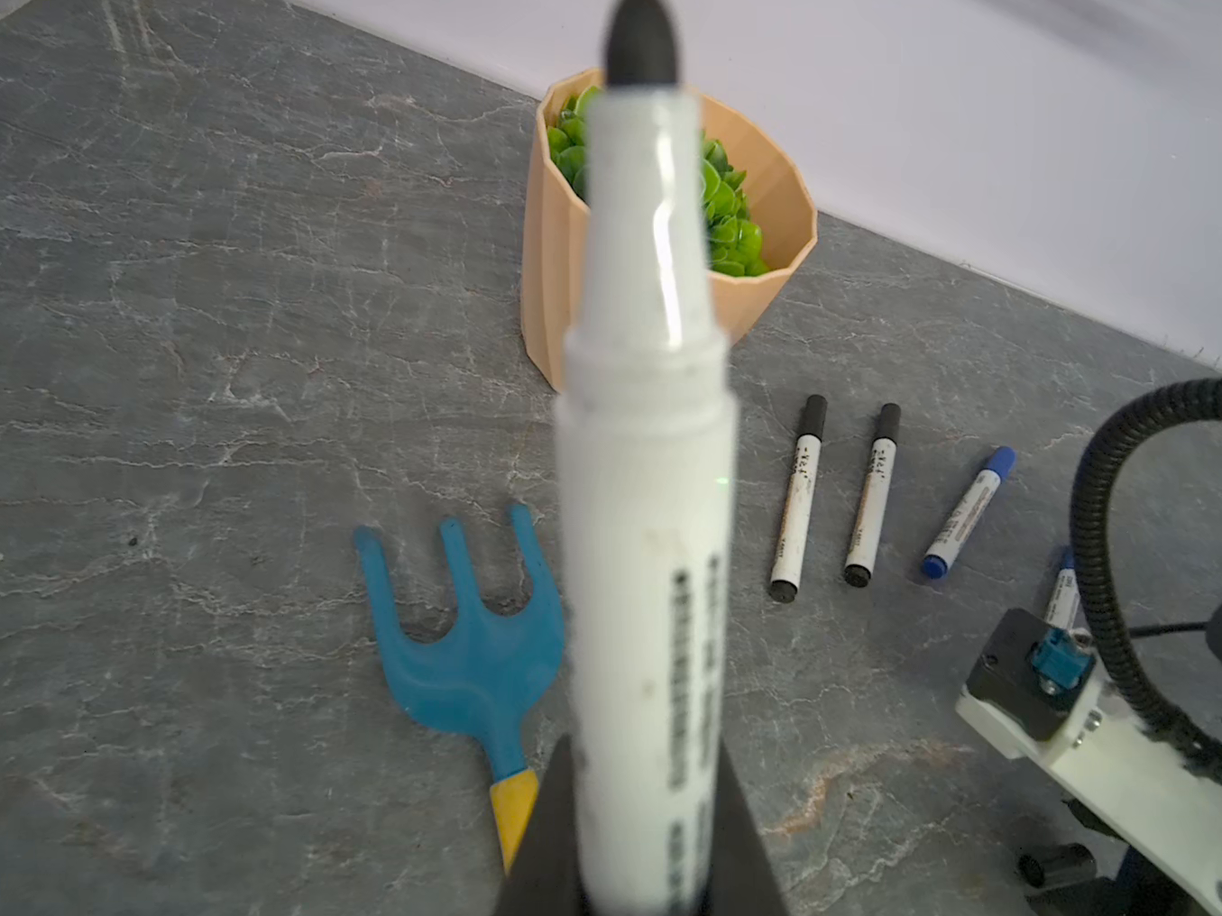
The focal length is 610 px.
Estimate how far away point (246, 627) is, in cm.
23.5
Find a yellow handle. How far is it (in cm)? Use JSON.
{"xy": [513, 792], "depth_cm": 21.9}
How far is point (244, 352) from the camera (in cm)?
29.4
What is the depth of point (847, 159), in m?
0.54
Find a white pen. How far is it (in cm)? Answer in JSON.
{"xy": [621, 341], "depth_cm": 4.5}
